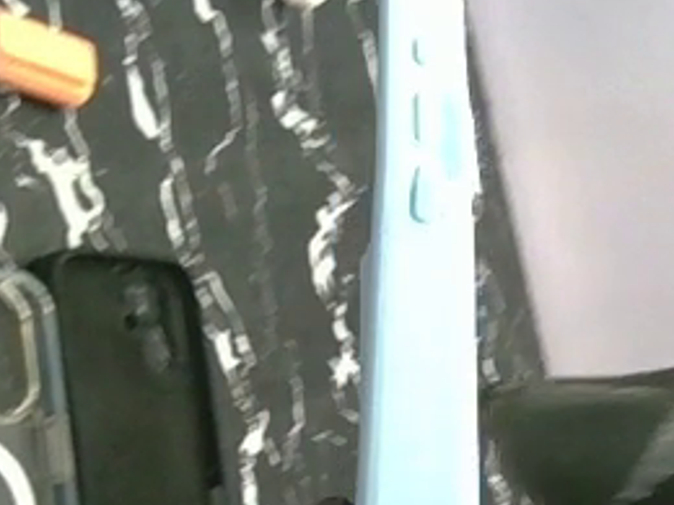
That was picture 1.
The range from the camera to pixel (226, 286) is 47.0 cm.
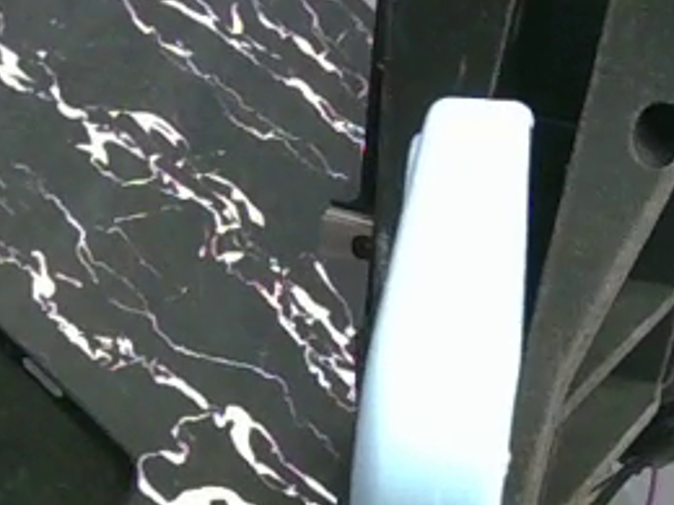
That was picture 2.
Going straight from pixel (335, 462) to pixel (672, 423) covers 15.3 cm.
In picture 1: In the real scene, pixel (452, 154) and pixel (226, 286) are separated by 34.3 cm, point to point.
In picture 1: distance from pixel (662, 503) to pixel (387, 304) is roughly 19.6 cm
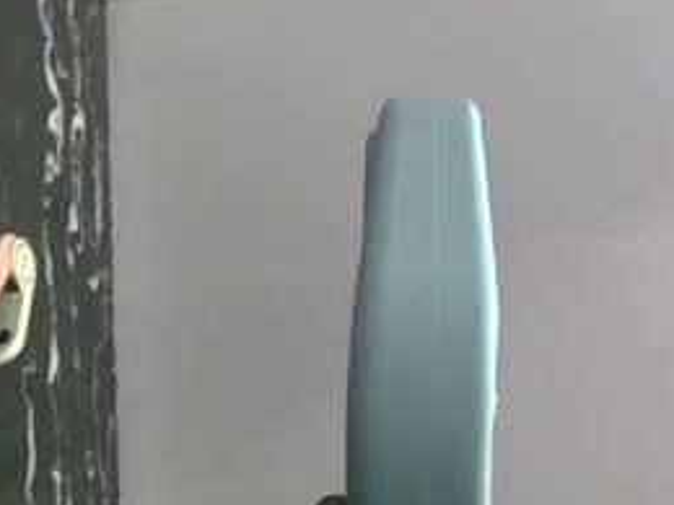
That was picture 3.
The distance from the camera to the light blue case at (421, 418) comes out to 9.5 cm.
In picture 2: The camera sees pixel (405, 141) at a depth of 17.1 cm.
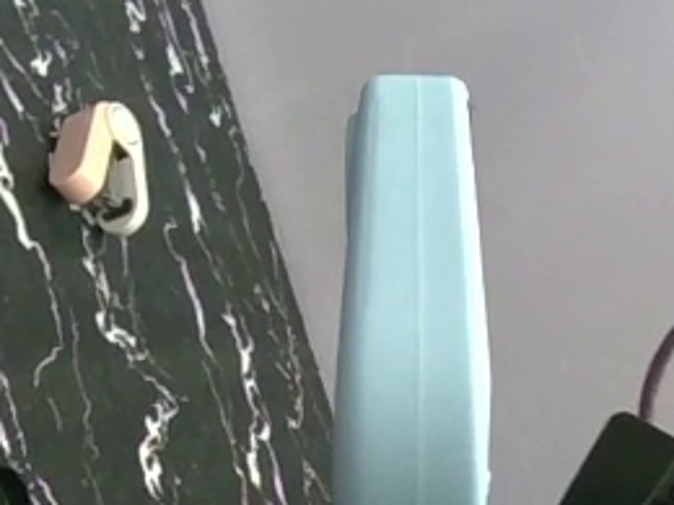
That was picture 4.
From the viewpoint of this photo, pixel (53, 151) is 57.9 cm away.
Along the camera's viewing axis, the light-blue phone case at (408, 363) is 9.7 cm out.
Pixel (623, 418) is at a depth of 29.5 cm.
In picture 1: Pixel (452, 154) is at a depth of 13.3 cm.
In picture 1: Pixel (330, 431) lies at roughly 51.4 cm from the camera.
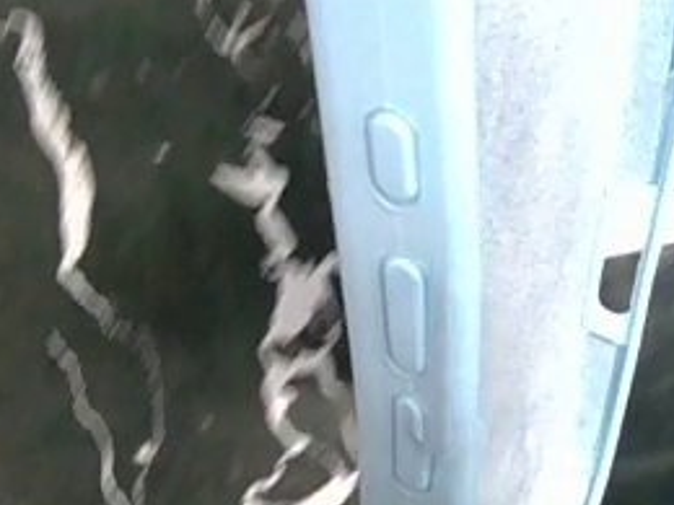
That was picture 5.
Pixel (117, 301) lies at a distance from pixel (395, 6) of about 17.4 cm.
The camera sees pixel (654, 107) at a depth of 22.1 cm.
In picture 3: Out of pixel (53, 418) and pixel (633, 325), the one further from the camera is pixel (633, 325).
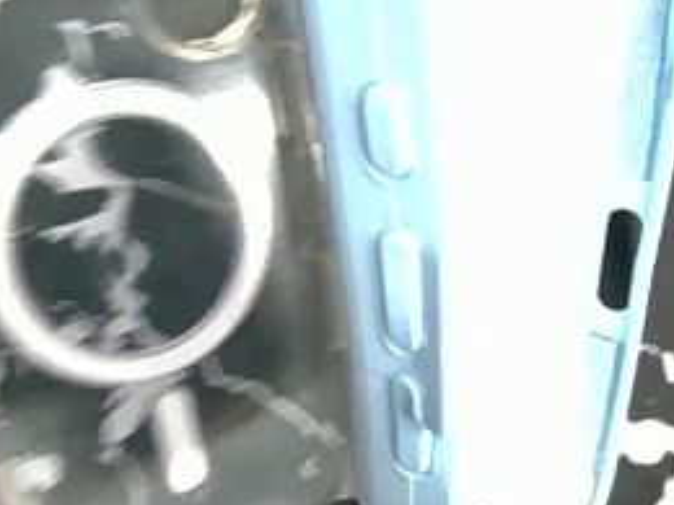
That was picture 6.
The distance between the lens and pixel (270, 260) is 22.6 cm.
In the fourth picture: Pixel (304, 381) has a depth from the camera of 75.6 cm.
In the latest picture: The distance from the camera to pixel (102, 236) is 20.9 cm.
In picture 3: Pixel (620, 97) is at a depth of 83.8 cm.
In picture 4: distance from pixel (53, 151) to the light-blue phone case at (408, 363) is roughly 50.7 cm
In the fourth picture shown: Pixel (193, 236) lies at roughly 68.7 cm from the camera.
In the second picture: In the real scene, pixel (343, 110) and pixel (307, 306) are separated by 14.7 cm, point to point.
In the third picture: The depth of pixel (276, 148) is 87.1 cm.
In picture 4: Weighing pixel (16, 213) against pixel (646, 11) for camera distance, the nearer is pixel (16, 213).
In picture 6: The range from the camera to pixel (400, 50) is 7.4 cm.
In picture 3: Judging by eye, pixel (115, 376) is 83.9 cm from the camera.
